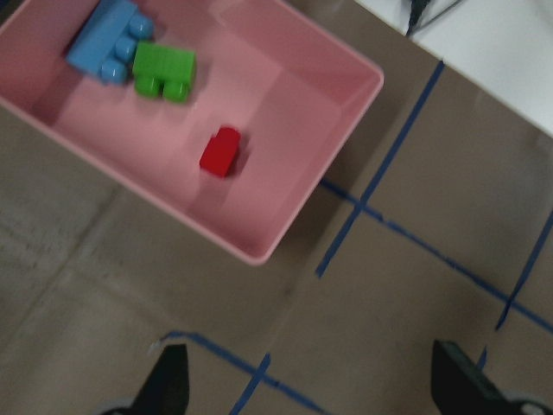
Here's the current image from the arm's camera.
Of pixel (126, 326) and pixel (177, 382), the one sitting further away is pixel (126, 326).
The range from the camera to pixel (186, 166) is 47 cm.
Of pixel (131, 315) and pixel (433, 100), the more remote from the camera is pixel (433, 100).
